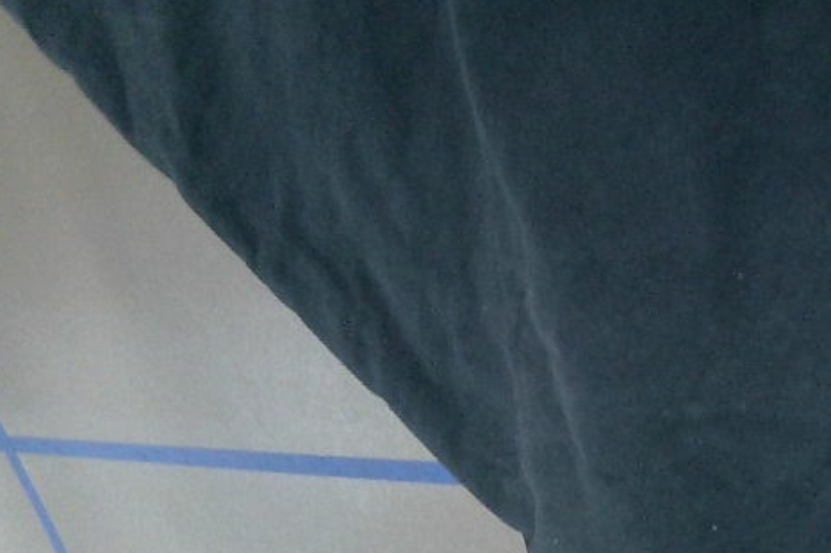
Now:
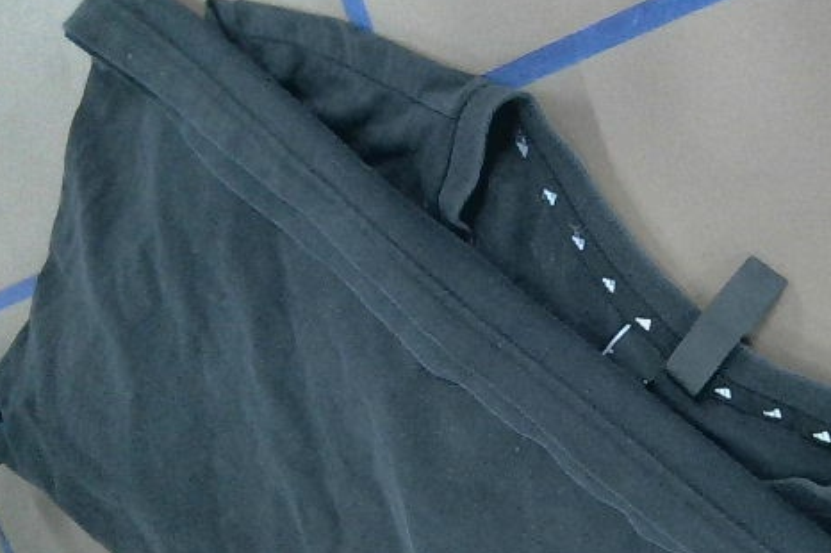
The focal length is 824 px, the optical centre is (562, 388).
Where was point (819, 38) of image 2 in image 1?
out of view
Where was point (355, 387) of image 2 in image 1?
out of view
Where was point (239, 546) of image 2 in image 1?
out of view
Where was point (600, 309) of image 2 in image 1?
out of view
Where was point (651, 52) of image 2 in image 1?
out of view
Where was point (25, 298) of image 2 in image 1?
out of view
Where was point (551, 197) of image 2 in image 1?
out of view
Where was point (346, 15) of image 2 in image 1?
out of view
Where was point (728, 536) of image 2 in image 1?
out of view
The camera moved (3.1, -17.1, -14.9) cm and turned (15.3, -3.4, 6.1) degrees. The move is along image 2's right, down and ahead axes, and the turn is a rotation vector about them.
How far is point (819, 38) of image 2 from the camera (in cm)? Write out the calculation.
Match in image 1: out of view, so can't triangulate
Depth by eye ≈ 25.9 cm
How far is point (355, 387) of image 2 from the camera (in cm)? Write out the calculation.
Match in image 1: out of view, so can't triangulate
Depth by eye ≈ 37.7 cm
